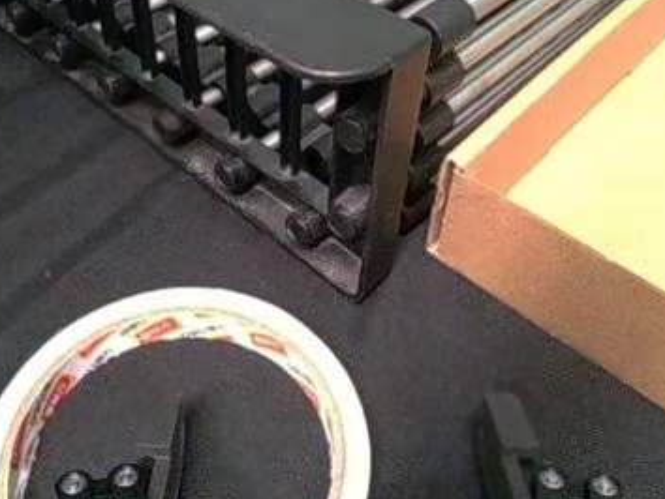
closer: pixel x=320, y=291 or pixel x=590, y=90 ... pixel x=320, y=291
pixel x=220, y=90 depth from viewpoint ... 25.1 cm
which farther pixel x=494, y=406 or pixel x=170, y=188 ... pixel x=170, y=188
pixel x=160, y=456 camera range ... 16.7 cm
depth at pixel x=583, y=177 ... 25.2 cm
